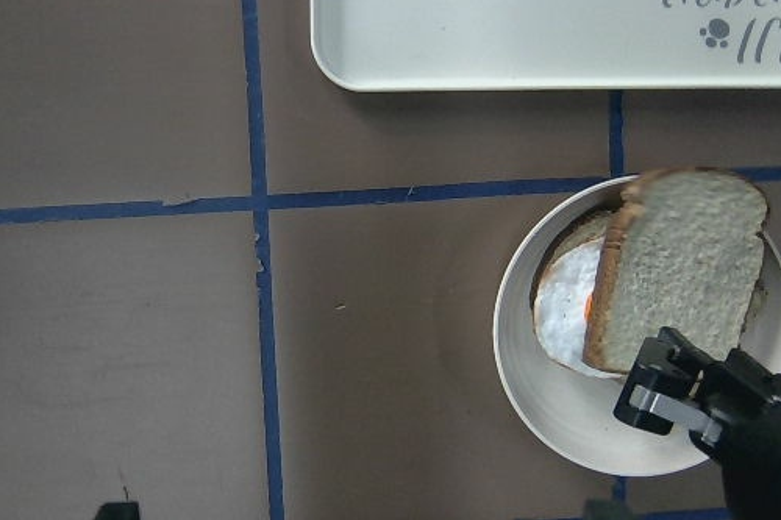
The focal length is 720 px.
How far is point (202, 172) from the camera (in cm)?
48.2
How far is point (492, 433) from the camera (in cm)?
50.2
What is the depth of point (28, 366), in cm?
49.1
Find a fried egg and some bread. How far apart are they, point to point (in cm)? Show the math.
Fried egg: at (564, 295), depth ≈ 46.9 cm
Bread: at (681, 253), depth ≈ 45.0 cm
Gap across the image ≈ 7.1 cm
Depth gap = 46.9 - 45.0 = 1.9 cm
Straight-line distance = √(gap across the image² + depth gap²) = √(7.1² + 1.9²) = 7.3 cm
